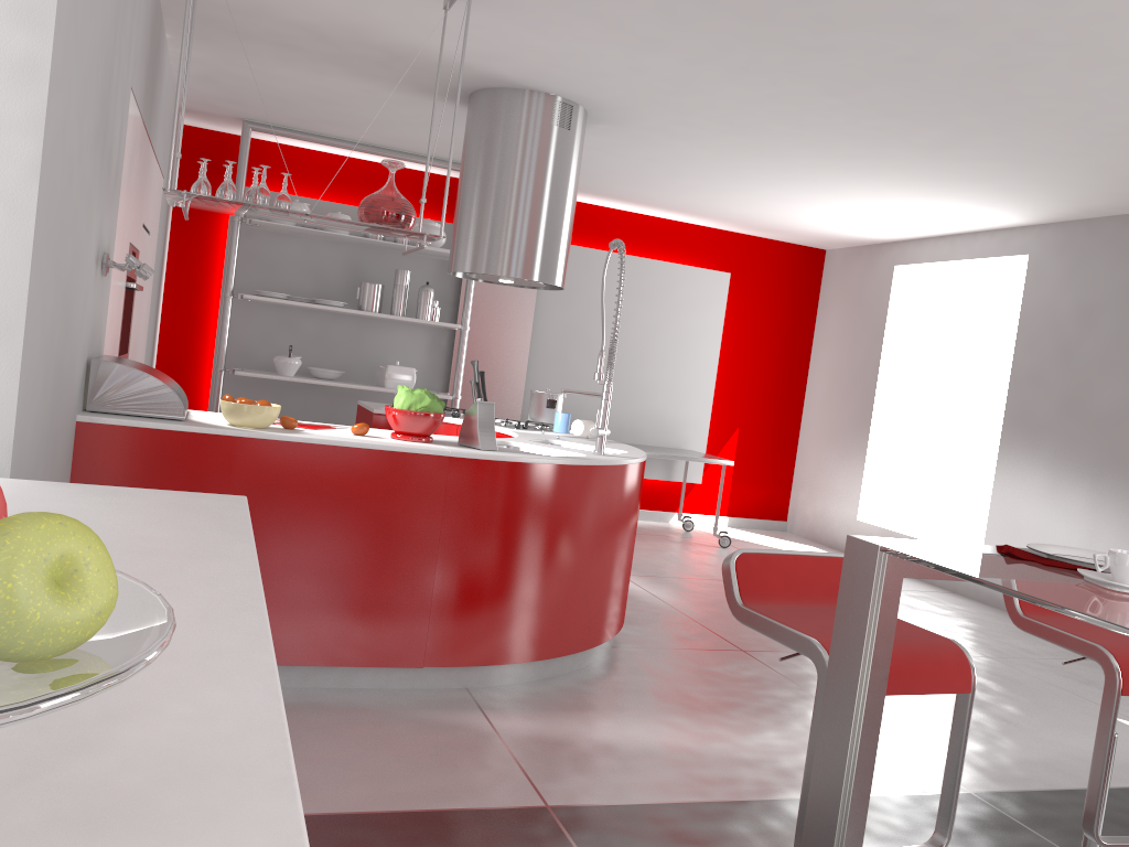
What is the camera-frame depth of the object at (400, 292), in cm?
693.3
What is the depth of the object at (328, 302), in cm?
675.2
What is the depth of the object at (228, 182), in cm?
333.3
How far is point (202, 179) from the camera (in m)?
3.321
